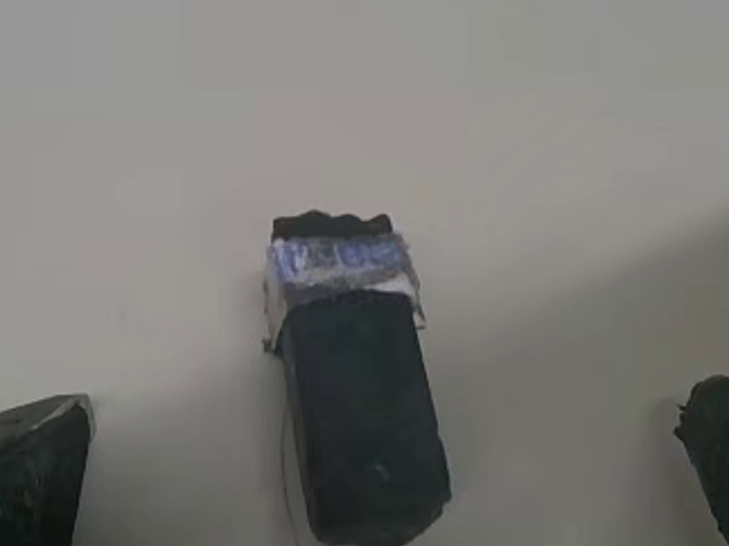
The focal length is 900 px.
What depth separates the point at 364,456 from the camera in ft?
0.298

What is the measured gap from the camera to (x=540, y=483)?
0.106 meters

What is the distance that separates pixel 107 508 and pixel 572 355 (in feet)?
0.201

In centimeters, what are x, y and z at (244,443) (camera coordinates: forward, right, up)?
(10.5, -1.4, -2.1)

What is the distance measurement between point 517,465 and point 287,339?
0.107 ft

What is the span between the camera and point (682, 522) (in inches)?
4.12

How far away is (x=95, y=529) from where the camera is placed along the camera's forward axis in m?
0.096

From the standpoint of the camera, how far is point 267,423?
10.7 cm

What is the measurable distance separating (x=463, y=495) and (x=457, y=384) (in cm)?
1.5

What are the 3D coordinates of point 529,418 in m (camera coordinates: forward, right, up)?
(0.111, 0.020, -0.018)

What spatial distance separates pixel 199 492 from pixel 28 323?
0.103 feet

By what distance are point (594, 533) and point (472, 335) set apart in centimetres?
3.0

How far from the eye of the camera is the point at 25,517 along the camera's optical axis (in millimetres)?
78

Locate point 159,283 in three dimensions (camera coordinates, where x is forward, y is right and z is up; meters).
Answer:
(0.117, -0.027, -0.002)

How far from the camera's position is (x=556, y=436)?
0.110 meters

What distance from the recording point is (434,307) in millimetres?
120

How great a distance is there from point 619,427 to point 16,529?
7.2 cm

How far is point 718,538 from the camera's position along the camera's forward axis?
10.4cm
